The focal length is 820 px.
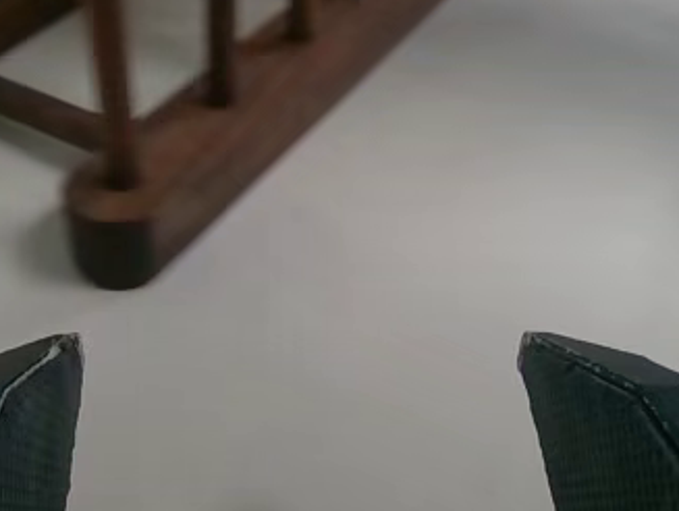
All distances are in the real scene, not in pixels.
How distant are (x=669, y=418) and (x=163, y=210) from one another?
0.114 metres

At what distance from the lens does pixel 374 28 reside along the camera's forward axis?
9.26 inches

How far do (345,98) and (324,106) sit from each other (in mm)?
19

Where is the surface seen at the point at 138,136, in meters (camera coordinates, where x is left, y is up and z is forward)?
(0.045, 0.027, 0.180)

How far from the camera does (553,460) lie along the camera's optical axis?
3.92 inches

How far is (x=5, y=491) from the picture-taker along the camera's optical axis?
70mm

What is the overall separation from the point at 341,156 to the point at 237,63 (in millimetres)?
47

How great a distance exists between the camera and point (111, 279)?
0.173 meters

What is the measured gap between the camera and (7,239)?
0.184 m

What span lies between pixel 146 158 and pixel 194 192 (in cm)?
1.3

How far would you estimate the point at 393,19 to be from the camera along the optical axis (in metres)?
0.247

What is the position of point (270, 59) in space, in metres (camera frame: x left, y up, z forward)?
(0.017, 0.049, 0.207)

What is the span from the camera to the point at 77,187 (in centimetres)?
16.5

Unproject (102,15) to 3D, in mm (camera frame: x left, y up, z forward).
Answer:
(43, 44, 146)

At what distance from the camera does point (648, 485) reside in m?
0.076

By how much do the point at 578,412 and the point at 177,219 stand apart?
105mm

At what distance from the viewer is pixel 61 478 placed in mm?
91
